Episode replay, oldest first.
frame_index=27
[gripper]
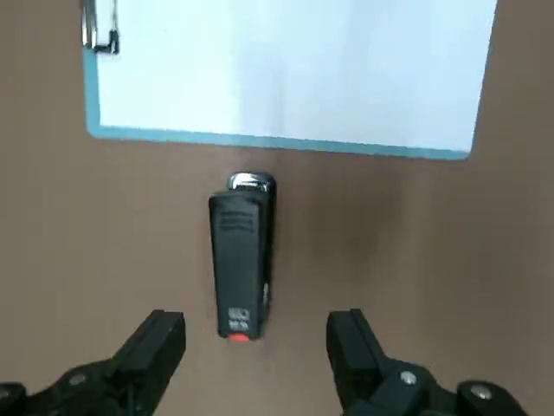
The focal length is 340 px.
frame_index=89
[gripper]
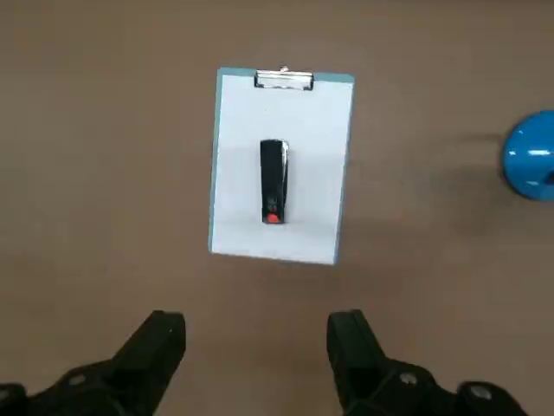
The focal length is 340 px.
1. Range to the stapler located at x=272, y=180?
51.0 cm
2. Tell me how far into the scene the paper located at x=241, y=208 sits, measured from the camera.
56.9 cm
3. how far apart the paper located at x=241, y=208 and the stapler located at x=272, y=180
9.0 cm
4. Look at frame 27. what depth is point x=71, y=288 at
29.6 cm
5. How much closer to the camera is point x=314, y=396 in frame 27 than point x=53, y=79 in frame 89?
25.6 cm
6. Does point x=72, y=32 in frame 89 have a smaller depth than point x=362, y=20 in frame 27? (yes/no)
No
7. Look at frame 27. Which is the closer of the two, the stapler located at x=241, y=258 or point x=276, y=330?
The stapler located at x=241, y=258
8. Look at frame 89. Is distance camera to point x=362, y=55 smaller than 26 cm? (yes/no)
No
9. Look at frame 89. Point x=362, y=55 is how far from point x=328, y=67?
5.7 cm
